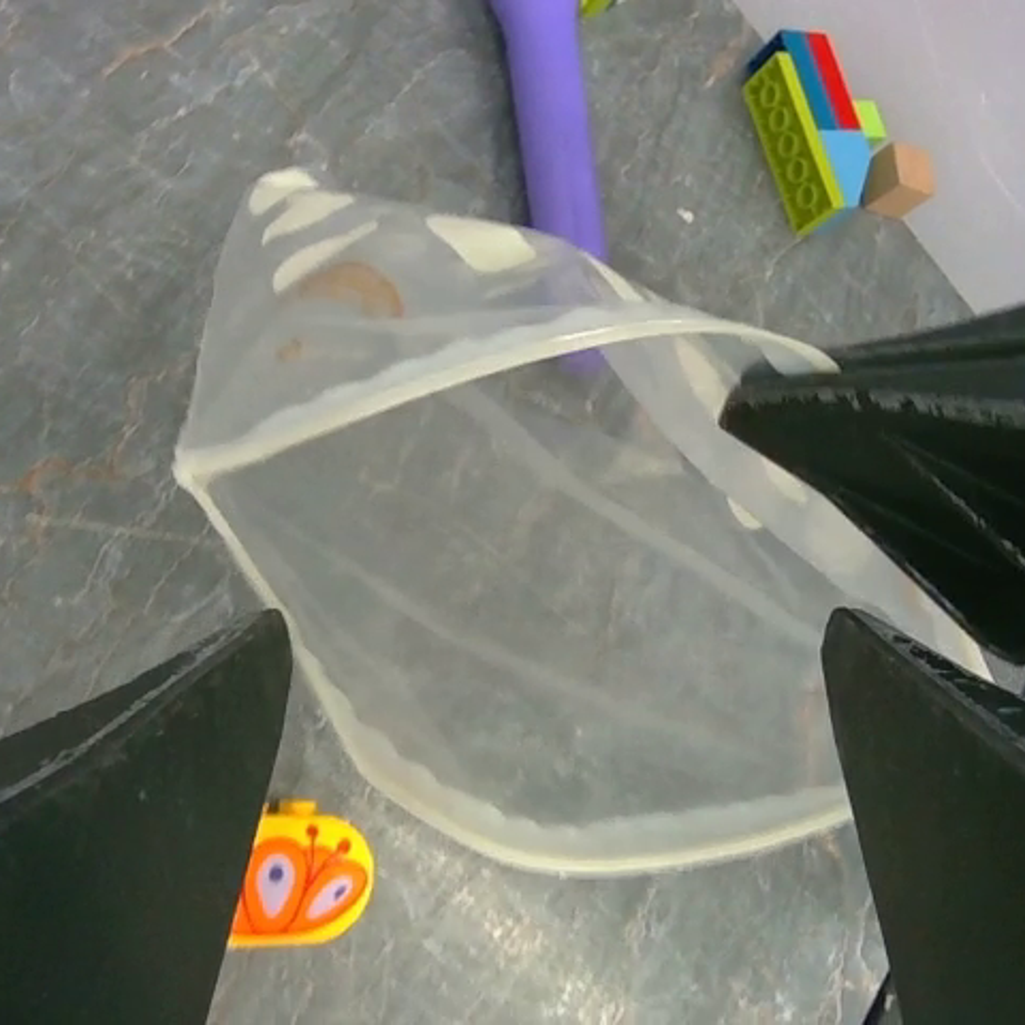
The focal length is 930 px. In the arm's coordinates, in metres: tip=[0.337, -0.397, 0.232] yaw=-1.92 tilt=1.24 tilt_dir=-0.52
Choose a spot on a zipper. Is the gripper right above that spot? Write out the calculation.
Zipper: pixel (590, 853)
Where the gripper would land: (297, 739)
Error right in the image: about 0.118 m
Error up in the image: about -0.041 m
Image right, in the arm's axes = (cos(yaw), sin(yaw)) = (cos(-1.92), sin(-1.92)) = (-0.342, -0.940)
Image up, in the arm's axes = (-sin(yaw), cos(yaw)) = (0.940, -0.342)
Move = error right * image right + error up * image up = 0.118 * (-0.342, -0.940) + (-0.041) * (0.940, -0.342) = (-0.079, -0.097) m
Target = tip + move = (0.337, -0.397) + (-0.079, -0.097) = (0.258, -0.494) m
Distance to move = sqrt((-0.079)^2 + (-0.097)^2) = 0.125 m
Lined up (within 0.02 m)? 0.125 >= 0.02, so no
